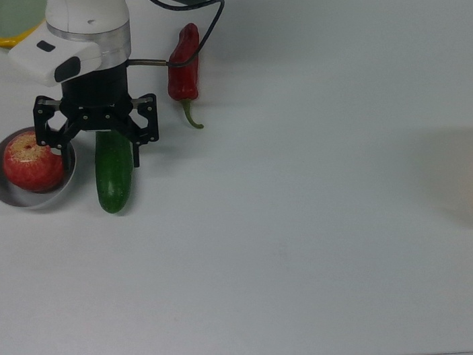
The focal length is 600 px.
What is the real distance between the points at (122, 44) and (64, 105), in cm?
11.9
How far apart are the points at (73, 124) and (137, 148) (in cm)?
8.7
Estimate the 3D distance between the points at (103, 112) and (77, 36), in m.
0.129
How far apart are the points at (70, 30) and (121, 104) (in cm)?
12.7
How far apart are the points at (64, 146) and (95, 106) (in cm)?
9.8
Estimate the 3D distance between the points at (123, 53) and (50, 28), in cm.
8.0
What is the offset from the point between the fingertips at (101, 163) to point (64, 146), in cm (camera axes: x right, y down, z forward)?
-3.5, -2.5, -3.8
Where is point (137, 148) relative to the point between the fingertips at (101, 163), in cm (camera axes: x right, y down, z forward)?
5.2, -2.1, -1.5
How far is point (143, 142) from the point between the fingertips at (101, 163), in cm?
6.7
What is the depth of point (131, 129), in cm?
76.4
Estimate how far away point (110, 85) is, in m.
0.695
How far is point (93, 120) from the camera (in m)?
0.743
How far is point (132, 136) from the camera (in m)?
0.769
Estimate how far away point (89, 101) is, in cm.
69.6
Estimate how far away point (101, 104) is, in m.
0.703
